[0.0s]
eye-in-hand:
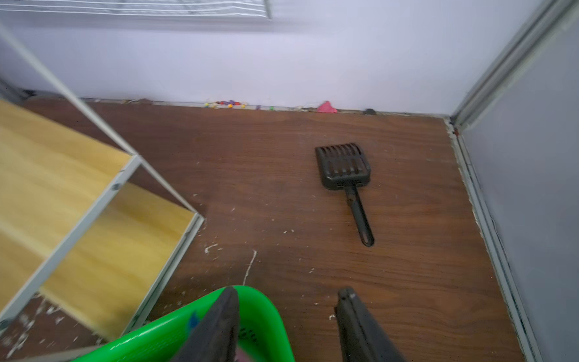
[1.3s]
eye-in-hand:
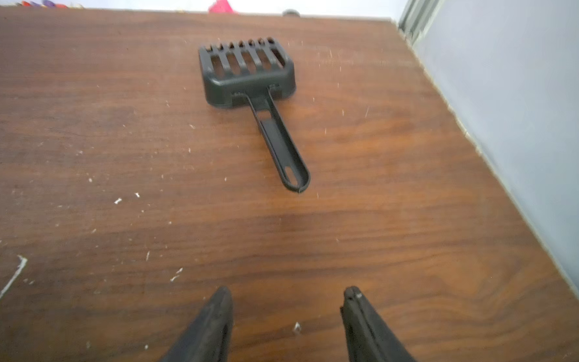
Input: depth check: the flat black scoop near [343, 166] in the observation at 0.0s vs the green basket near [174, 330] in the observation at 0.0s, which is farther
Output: The flat black scoop is farther.
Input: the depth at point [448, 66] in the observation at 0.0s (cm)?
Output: I'd say 46.8 centimetres.
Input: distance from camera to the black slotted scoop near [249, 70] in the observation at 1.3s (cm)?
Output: The black slotted scoop near [249, 70] in the observation at 1.3s sits about 22.0 centimetres away.
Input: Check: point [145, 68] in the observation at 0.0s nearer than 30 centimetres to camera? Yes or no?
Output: No
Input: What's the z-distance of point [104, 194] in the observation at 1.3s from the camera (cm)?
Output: That's 17.8 centimetres.
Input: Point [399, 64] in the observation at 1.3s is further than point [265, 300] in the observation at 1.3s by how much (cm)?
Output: Estimated 16.4 centimetres.
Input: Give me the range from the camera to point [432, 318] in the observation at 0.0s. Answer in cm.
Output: It's roughly 35.8 centimetres from the lens.
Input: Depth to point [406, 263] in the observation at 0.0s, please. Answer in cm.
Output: Depth: 39.4 centimetres.
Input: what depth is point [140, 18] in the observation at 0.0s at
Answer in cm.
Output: The camera is 41.8 centimetres from point [140, 18] in the observation at 0.0s.
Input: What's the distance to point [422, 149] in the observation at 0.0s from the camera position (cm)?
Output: I'd say 50.7 centimetres.
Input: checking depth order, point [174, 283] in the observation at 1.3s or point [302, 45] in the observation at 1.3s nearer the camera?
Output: Point [174, 283] in the observation at 1.3s.
